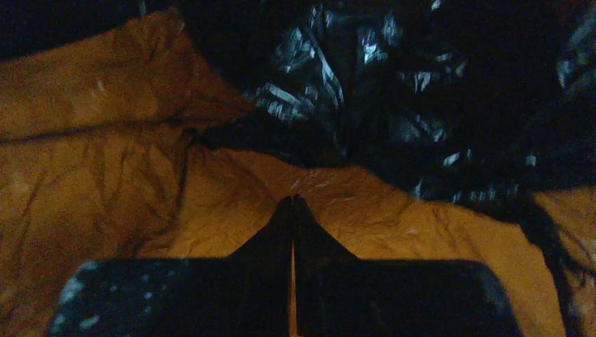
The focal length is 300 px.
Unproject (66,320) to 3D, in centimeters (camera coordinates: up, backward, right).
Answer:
(-1.5, -3.0, -2.3)

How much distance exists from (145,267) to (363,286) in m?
0.02

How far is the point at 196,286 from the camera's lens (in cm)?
3.2

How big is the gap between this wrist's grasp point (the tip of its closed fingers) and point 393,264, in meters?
0.12

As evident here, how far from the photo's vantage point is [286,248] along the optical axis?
0.282ft

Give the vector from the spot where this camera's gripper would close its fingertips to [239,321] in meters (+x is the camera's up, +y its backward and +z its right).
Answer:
(0.000, 0.117, -0.005)

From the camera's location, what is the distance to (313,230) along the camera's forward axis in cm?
10.0

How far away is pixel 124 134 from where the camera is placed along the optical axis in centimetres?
15.1

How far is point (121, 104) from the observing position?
15.2 cm

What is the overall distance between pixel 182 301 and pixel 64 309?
0.48 inches

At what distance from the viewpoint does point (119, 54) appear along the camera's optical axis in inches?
5.84

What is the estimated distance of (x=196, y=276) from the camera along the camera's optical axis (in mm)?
33

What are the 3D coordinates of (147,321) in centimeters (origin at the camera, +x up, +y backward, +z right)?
(-1.5, -3.0, -1.5)

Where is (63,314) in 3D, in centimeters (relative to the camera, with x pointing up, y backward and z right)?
(-1.5, -3.1, -2.4)

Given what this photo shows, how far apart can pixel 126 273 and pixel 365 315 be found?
1.03 inches

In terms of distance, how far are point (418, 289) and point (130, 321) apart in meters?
0.03

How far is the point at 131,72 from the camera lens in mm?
151

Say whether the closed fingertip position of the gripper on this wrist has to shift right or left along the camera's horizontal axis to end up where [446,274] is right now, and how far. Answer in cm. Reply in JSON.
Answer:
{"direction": "right", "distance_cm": 1.8}

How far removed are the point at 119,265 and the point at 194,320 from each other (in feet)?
0.04

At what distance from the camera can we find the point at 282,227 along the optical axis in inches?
4.09
